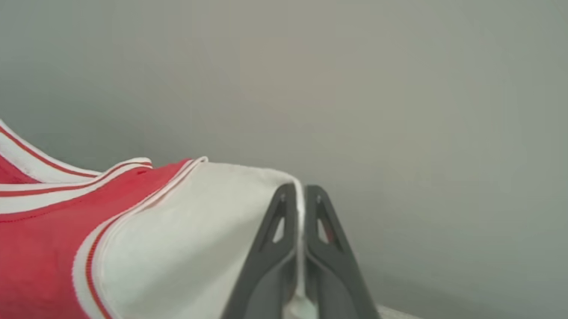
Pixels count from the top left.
Seen from the camera, the spot at [332, 70] lies at a depth of 35 centimeters.
The camera is separated from the spot at [510, 204] by 38 centimeters.
The estimated depth of the spot at [121, 41] from the camera is 41 centimeters.
distance from the spot at [16, 72] to the spot at [121, 41] is roughly 21 centimeters
Relative to the camera, the spot at [16, 72] sits at a depth of 51 centimeters.
Checking the spot at [113, 115] against the spot at [341, 101], the one with less depth is the spot at [341, 101].
Looking through the camera, the spot at [265, 82] is about 38 centimeters away.
